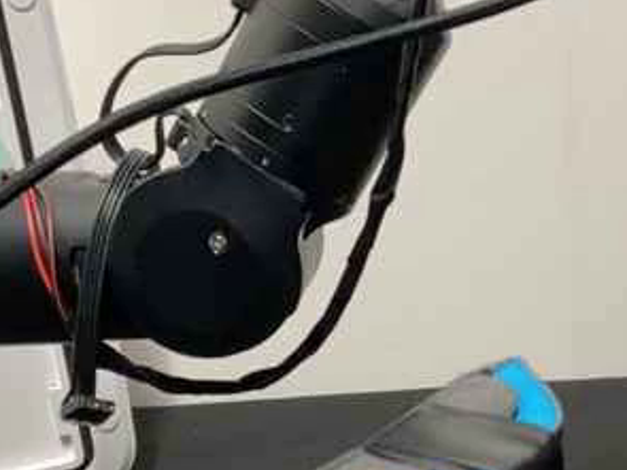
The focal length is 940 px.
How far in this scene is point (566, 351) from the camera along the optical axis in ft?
2.39

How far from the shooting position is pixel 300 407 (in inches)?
28.84

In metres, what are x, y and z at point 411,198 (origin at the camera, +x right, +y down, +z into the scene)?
(0.073, -0.027, 0.706)

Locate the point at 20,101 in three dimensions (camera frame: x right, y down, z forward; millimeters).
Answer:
(-163, -74, 555)

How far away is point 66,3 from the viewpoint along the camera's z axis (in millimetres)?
684

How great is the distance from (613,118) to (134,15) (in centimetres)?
34.9

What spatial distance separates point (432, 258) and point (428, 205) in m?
0.04

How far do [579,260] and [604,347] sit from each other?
0.246 ft

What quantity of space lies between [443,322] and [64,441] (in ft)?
0.95

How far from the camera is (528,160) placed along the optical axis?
2.276 feet

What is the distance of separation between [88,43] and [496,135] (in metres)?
0.30

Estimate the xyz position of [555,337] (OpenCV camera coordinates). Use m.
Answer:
(0.189, 0.079, 0.725)

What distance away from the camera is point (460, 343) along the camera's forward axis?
2.390ft

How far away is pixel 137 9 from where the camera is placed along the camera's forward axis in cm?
69.0

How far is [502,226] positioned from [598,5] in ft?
0.55

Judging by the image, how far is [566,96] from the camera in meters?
0.68

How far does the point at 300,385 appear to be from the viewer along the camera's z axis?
29.48 inches

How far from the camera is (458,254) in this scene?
0.71 meters
